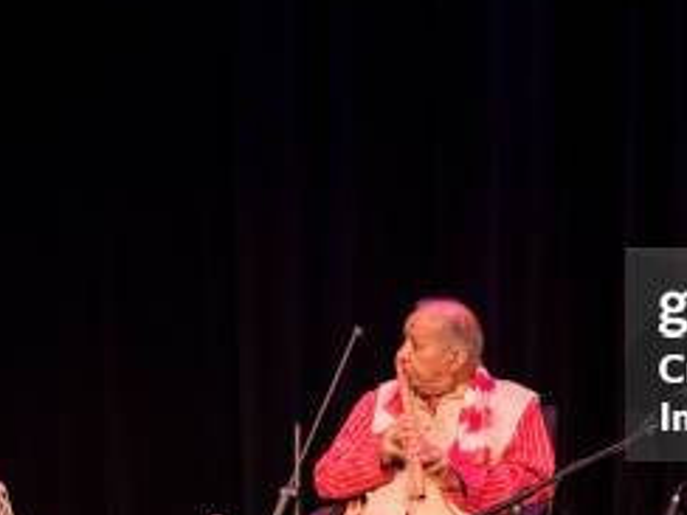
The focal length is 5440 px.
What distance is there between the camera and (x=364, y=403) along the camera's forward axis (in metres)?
13.8

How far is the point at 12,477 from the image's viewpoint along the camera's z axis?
16.4m

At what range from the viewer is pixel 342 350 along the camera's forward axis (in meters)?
15.6

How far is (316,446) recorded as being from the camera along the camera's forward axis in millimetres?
15704

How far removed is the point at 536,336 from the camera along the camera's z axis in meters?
15.2

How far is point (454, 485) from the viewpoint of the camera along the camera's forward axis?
13.3 metres

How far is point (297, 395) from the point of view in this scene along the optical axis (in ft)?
51.3

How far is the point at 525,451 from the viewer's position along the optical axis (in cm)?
1340
